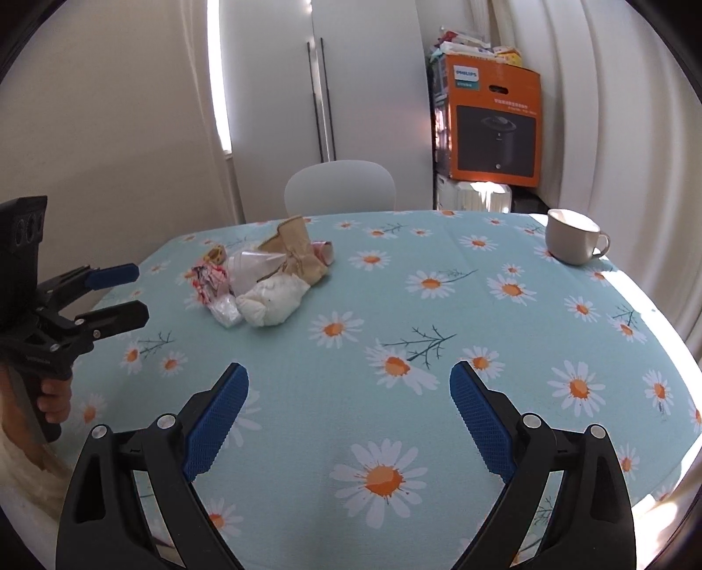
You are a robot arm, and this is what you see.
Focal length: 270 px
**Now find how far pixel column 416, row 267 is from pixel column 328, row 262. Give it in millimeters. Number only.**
121

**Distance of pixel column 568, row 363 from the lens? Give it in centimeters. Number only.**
18.5

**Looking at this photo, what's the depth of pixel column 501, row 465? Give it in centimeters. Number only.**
6.0

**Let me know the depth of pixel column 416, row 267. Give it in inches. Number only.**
14.0

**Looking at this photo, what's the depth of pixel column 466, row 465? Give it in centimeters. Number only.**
13.9

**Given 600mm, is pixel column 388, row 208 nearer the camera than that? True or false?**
False.

